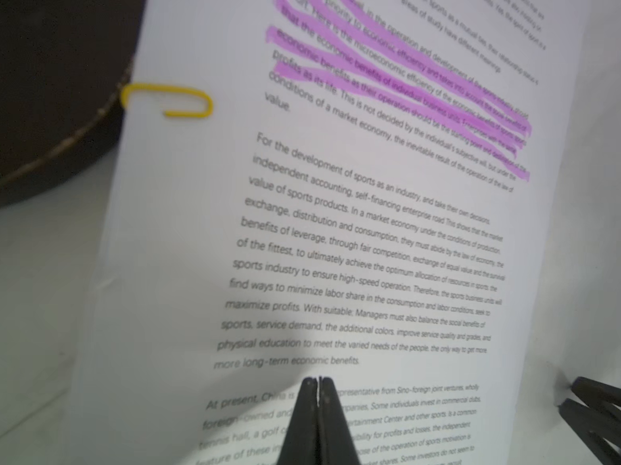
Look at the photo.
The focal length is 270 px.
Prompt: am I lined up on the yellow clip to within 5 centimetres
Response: No

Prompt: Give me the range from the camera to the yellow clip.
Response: Around 7.5 centimetres

